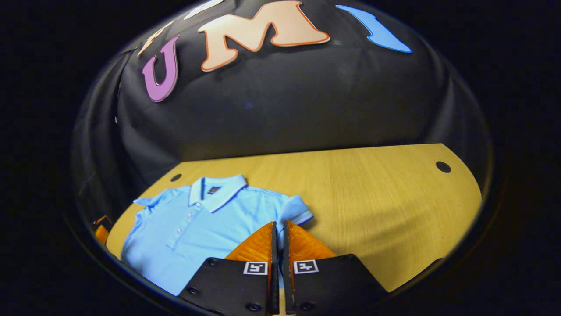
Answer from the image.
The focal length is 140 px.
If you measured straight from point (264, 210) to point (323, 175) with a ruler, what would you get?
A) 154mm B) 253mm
A

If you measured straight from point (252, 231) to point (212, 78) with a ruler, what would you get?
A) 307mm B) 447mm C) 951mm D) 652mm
B

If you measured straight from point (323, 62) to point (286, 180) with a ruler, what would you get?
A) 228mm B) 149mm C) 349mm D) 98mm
C

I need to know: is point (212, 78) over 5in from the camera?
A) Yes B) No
A

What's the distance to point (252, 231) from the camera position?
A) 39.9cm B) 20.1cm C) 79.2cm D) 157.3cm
B

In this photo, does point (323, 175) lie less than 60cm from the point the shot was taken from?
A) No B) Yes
B

